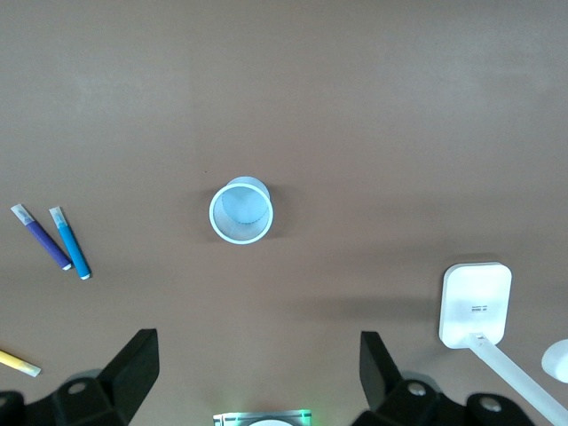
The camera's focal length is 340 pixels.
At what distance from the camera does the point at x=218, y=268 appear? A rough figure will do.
61 centimetres
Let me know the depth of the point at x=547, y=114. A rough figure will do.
57 centimetres
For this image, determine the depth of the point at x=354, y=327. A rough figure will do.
65 centimetres
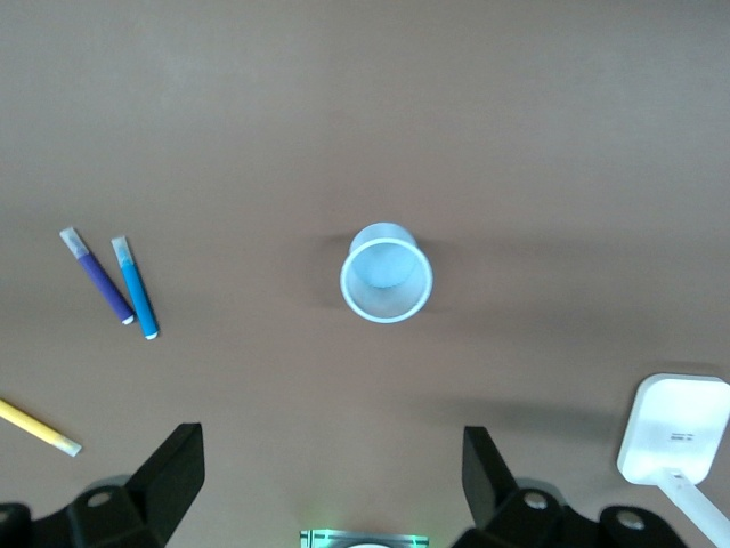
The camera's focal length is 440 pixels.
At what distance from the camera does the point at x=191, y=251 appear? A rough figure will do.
54 centimetres
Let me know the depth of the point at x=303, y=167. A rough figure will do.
51 centimetres
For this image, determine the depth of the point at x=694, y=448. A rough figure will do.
59 centimetres
